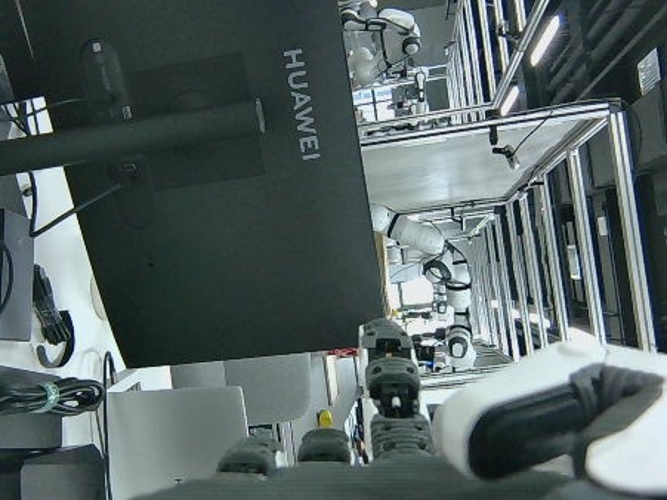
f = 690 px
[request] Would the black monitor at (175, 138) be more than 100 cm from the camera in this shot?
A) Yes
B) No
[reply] B) No
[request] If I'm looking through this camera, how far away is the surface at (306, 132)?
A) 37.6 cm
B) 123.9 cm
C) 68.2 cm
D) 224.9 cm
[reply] C) 68.2 cm
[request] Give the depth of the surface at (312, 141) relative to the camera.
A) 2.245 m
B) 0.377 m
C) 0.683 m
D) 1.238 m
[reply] C) 0.683 m
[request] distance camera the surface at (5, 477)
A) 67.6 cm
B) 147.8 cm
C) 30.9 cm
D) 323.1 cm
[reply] A) 67.6 cm
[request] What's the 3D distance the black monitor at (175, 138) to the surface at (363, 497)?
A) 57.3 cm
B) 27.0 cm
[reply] A) 57.3 cm
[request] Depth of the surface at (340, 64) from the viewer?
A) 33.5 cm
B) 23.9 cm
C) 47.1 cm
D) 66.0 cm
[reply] D) 66.0 cm
